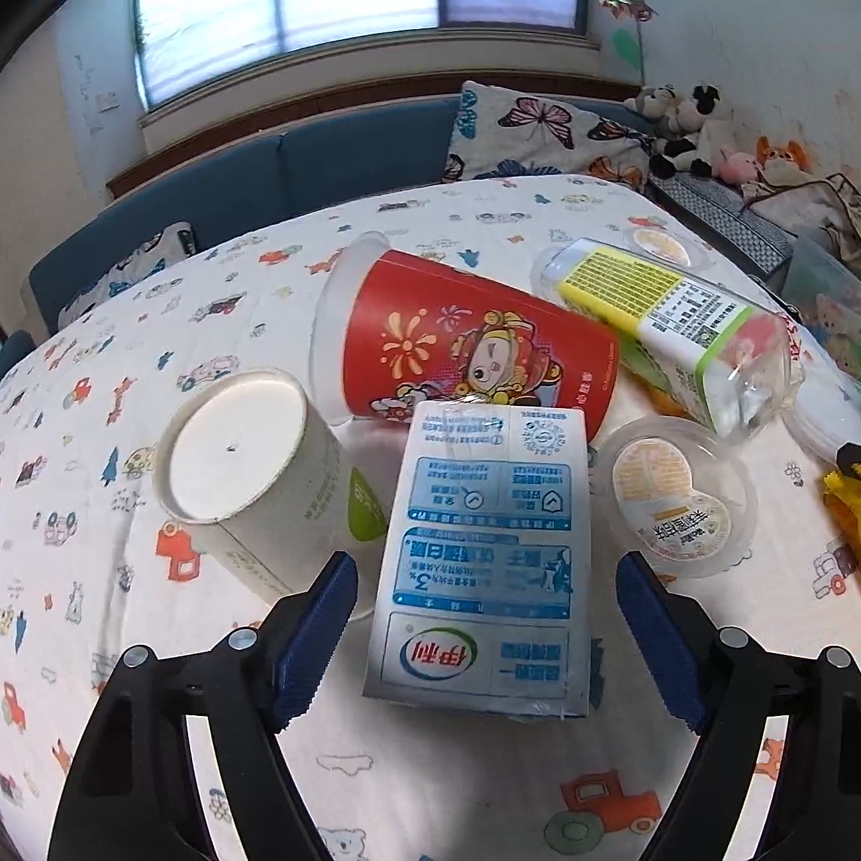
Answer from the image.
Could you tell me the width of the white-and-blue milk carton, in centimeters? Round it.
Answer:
My estimate is 6 cm.
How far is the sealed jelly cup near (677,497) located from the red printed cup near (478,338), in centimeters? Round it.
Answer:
Best guess: 10 cm.
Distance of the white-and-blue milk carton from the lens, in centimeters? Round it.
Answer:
That's 13 cm.
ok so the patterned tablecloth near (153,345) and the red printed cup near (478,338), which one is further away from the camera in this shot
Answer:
The patterned tablecloth is deeper.
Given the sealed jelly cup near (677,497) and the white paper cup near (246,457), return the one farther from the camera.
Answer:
It would be the sealed jelly cup.
